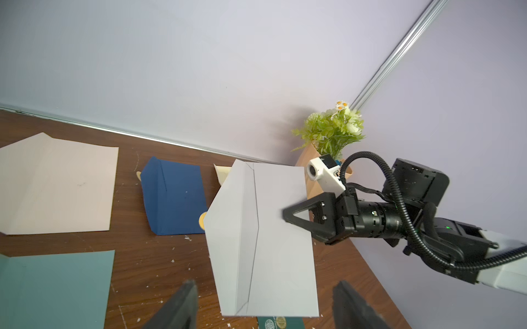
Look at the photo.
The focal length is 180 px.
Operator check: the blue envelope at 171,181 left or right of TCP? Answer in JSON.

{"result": "left"}

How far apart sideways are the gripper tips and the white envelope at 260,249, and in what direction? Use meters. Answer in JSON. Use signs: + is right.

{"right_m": -0.004}

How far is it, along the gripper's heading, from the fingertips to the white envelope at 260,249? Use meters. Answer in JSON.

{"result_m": 0.129}

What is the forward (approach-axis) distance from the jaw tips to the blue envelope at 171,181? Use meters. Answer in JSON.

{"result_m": 0.350}

